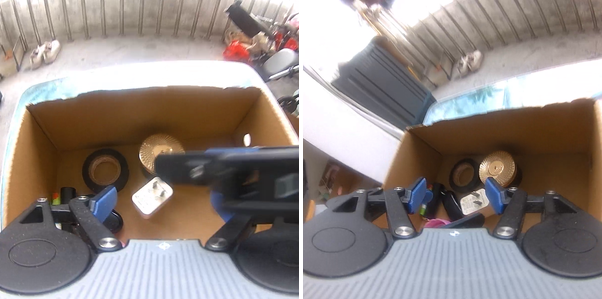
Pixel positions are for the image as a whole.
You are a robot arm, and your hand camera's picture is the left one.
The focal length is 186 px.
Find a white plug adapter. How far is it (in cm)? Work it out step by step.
Position in the image: (152, 198)
Endpoints: (143, 185), (160, 207)
Size in pixels = √((160 - 143)² + (207 - 185)²) = 28 px
Actual size ≈ 3.1 cm
Depth = focal length × actual size / size in pixels = 186 × 3.1 / 28 = 20.6 cm
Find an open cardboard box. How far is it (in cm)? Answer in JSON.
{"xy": [102, 115], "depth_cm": 22.3}
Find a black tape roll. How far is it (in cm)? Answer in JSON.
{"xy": [105, 169], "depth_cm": 25.3}
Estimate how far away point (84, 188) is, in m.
0.239
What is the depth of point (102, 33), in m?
1.315
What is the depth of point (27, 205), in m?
0.145
